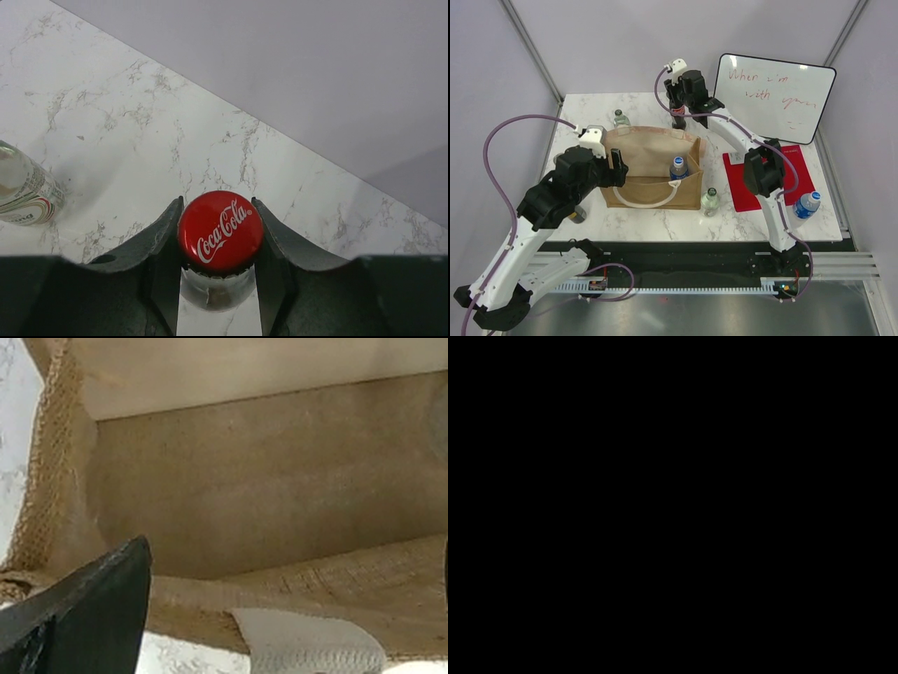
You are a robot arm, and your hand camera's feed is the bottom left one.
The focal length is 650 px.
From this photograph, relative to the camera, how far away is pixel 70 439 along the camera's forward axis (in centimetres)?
19.1

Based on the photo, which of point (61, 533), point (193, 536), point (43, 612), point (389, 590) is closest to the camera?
point (43, 612)

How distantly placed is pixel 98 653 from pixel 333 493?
0.333 meters

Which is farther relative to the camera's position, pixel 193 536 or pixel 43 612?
pixel 193 536

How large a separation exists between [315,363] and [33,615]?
340mm

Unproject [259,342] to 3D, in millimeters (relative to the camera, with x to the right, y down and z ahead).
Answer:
(22, -99, 387)

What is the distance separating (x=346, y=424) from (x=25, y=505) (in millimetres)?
307

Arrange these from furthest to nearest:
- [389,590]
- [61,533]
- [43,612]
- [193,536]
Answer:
1. [193,536]
2. [389,590]
3. [61,533]
4. [43,612]

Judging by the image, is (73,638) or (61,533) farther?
(61,533)

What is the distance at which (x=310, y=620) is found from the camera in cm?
18.7

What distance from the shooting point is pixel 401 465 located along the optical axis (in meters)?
0.436

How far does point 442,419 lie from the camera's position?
16.34 inches

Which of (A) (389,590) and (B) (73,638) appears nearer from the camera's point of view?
(B) (73,638)

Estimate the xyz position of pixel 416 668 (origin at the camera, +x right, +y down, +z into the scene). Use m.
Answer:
(0.128, 0.108, 0.423)

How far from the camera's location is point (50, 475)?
178 millimetres

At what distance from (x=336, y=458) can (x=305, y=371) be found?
0.063 m

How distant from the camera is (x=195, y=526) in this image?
1.400 feet

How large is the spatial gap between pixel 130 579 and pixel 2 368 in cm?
34.7

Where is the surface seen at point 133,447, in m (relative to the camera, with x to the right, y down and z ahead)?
(-0.057, -0.039, 0.431)

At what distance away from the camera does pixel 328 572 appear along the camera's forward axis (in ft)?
1.315

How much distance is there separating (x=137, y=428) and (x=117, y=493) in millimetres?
45

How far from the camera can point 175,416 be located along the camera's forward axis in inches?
17.13

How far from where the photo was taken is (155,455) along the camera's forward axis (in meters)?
0.432
